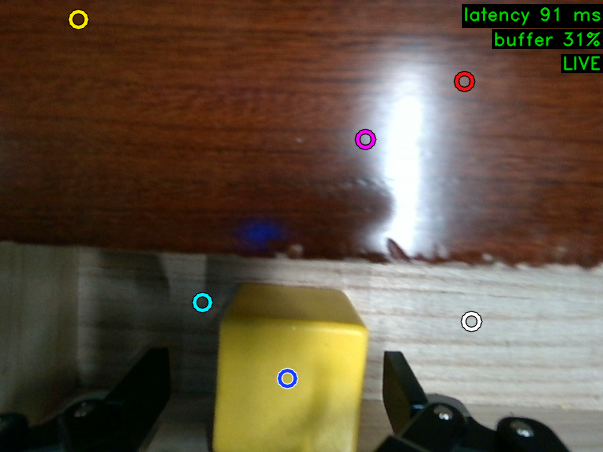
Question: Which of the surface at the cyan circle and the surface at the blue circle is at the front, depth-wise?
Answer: The surface at the blue circle sits closer.

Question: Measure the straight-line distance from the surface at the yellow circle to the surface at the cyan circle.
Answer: ~12.1cm

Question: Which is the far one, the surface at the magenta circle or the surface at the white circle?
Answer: The surface at the white circle, I'd say.

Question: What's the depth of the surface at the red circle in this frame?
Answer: Maybe 8.2cm.

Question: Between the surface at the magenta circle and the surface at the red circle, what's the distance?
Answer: About 2.6cm.

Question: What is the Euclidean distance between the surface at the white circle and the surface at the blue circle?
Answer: Looks like 10.3cm.

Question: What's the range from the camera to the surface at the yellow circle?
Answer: Depth: 7.7cm.

